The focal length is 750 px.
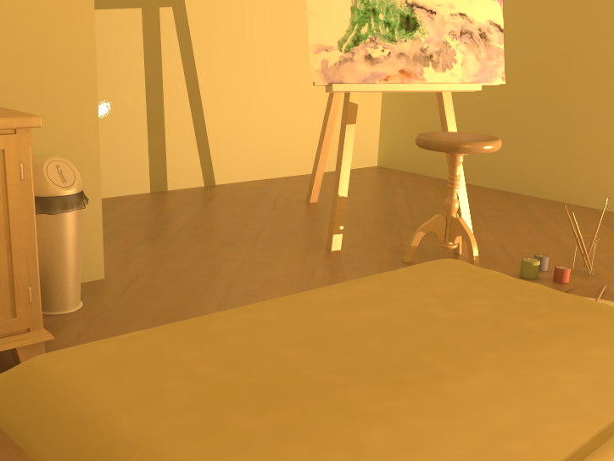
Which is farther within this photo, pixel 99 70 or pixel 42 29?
pixel 99 70

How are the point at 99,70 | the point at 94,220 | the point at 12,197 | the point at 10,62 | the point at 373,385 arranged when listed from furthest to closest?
the point at 99,70, the point at 94,220, the point at 10,62, the point at 12,197, the point at 373,385

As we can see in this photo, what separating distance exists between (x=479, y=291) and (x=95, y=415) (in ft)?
2.93

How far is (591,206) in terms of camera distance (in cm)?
460

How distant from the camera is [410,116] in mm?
5566

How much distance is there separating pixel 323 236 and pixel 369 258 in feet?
1.35

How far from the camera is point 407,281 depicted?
165 centimetres

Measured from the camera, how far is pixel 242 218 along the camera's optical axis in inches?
158

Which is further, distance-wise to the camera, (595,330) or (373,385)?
(595,330)

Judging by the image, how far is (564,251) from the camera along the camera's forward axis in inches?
142

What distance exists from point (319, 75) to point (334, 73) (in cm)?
8

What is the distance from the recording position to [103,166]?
435 centimetres

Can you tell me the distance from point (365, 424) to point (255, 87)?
13.6ft

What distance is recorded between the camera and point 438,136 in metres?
3.29

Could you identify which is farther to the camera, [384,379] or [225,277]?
[225,277]

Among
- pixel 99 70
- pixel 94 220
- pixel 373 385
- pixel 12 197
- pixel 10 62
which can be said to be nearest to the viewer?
pixel 373 385

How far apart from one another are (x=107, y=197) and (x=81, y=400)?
3483 millimetres

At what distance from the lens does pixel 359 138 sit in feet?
18.6

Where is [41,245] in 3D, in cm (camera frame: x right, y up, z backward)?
(-88, -5, -245)

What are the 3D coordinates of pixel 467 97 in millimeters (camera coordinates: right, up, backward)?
(1073, 891, -5170)

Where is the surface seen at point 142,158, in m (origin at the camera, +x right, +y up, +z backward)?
(-0.99, 0.44, -4.50)

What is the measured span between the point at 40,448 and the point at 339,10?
2700 mm

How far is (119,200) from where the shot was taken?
433 centimetres
